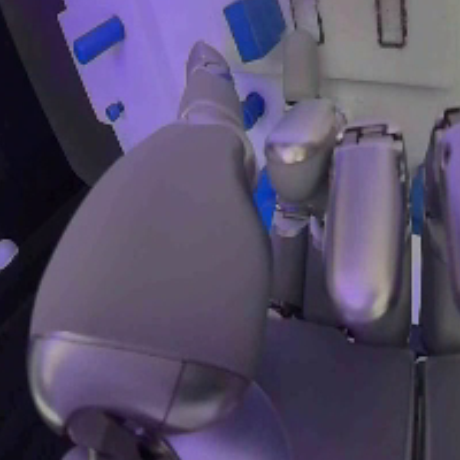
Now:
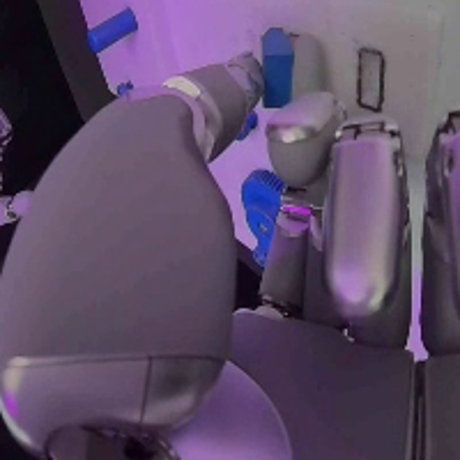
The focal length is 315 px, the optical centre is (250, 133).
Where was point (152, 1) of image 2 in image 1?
[139, 1]
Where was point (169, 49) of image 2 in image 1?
[159, 48]
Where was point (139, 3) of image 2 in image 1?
[125, 8]
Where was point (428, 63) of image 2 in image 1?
out of view
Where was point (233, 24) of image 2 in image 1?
out of view
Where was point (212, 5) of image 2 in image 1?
out of view
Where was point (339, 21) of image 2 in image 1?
out of view
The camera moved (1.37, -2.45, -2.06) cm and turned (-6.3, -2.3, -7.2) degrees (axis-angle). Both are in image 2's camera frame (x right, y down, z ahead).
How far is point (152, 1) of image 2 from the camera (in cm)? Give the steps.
In image 1: (139, 1)
Lens distortion: too large to triangulate
Depth by eye ≈ 20.5 cm
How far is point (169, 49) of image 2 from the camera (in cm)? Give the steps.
In image 1: (159, 48)
Lens distortion: too large to triangulate
Depth by eye ≈ 22.3 cm
